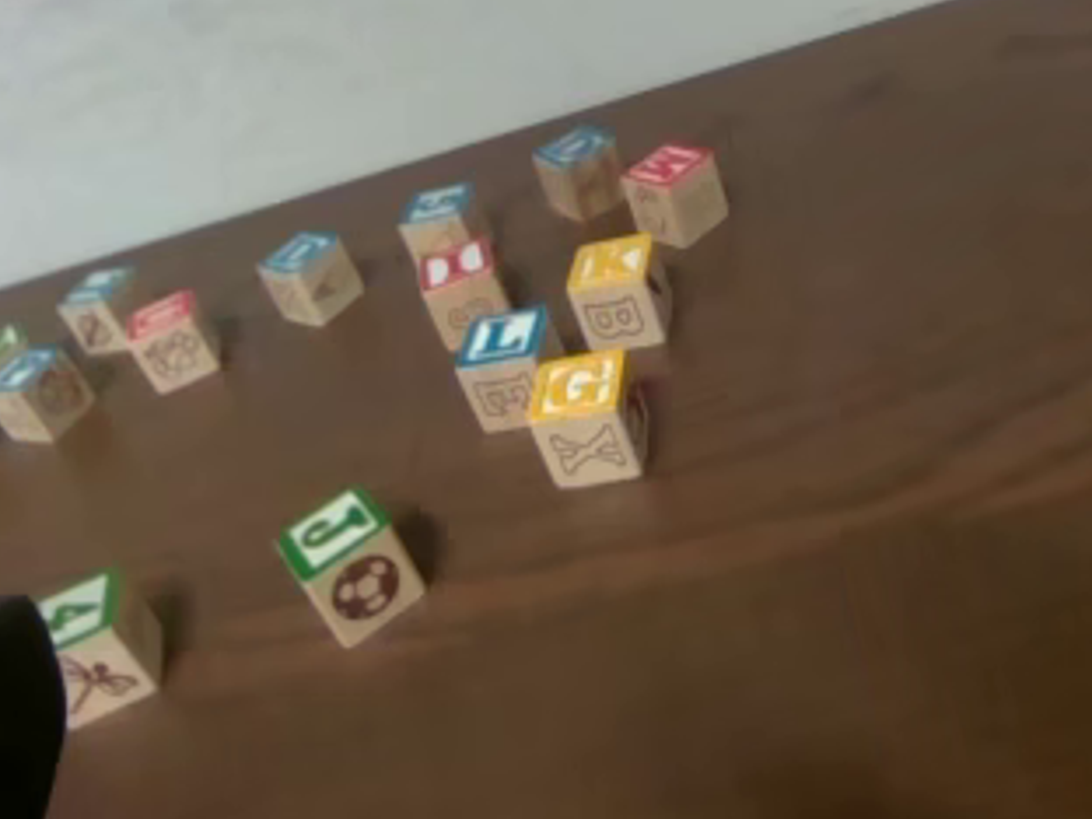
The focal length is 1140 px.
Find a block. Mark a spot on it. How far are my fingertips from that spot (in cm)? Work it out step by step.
Where the fingertips would meet: at (602, 685), depth ~ 9.5 cm
Block: at (348, 558), depth ~ 32.9 cm
Forward = object depth - fingertip depth = 32.9 - 9.5 = 23.4 cm
Right of the fingertips ~ -7.4 cm
Down from the fingertips ~ 4.9 cm
Total distance = sqrt(forward**2 + right**2 + down**2) = sqrt(23.4**2 + (-7.4)**2 + 4.9**2) = 25.0 cm
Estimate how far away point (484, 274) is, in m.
0.44
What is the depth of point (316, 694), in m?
0.33
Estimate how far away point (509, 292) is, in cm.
48.1
